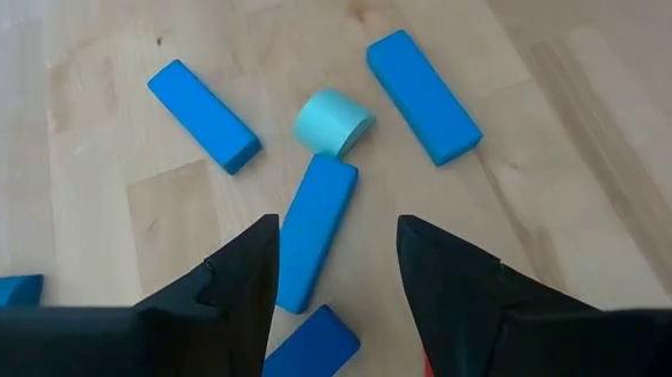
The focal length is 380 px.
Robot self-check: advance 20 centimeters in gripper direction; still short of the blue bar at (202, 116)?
no

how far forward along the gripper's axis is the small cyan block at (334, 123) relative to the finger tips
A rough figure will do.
around 9 centimeters

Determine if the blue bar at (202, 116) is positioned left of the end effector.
yes

